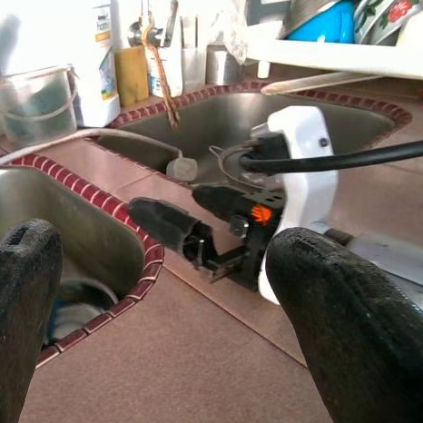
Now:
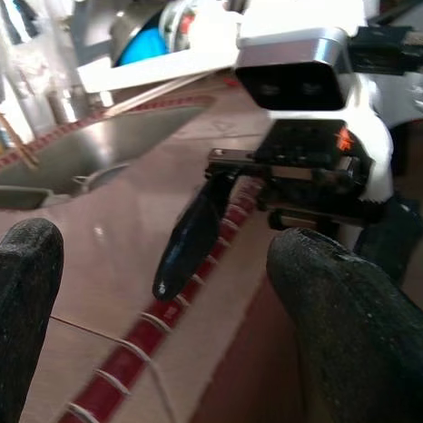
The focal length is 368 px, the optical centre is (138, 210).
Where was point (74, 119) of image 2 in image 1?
[223, 82]
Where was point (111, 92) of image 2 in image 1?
[272, 64]
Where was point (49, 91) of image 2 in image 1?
[210, 45]
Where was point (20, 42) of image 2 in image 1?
out of view
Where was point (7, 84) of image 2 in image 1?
[177, 29]
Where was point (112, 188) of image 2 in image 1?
hidden
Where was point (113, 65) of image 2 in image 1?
[285, 35]
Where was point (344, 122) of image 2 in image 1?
out of view
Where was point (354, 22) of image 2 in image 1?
out of view
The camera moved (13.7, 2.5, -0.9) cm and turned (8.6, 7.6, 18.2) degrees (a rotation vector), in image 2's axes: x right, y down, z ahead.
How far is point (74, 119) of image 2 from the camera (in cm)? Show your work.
In image 1: (223, 82)
Lens distortion: small
Without the rotation = (223, 82) rotated by (-8.6, -7.6, -18.2) degrees = (138, 131)
Parallax in x = 138 - 74 = 64 px
Pixels from centre = 138 - 138 = 0 px
Depth = (focal length · move right - pixels from centre · move ahead) / parallax = (368 · 13.7 - 0 · (-0.9)) / 64 = (5041.6 - 0) / 64 = 5041.6 / 64 = 78.8 cm
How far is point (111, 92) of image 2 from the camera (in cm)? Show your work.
In image 1: (272, 64)
Lens distortion: small
Without the rotation = (272, 64) rotated by (-8.6, -7.6, -18.2) degrees = (175, 103)
Parallax in x = 175 - 111 = 64 px
Pixels from centre = 175 - 138 = 37 px
Depth = (focal length · move right - pixels from centre · move ahead) / parallax = (368 · 13.7 - 37 · (-0.9)) / 64 = (5041.6 - (-33.3)) / 64 = 5074.9 / 64 = 79.3 cm
